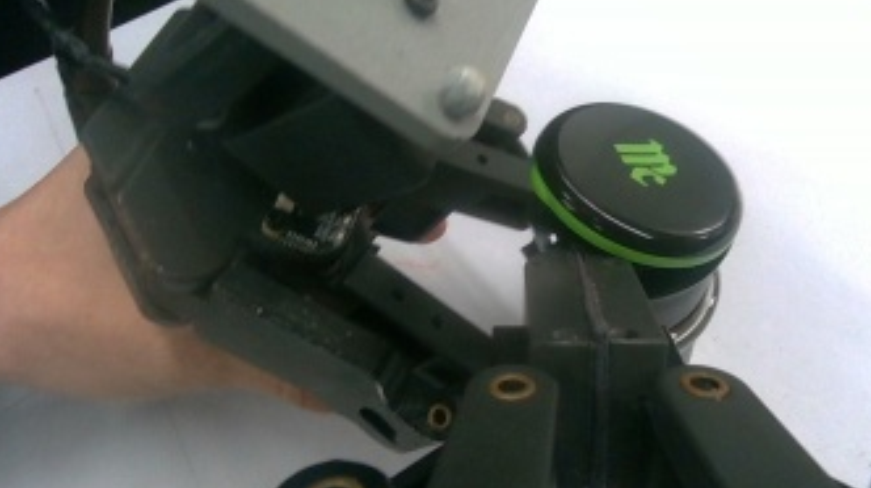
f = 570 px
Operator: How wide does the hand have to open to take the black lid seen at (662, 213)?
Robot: 5.1 cm.
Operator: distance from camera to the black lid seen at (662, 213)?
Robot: 12.5 cm.
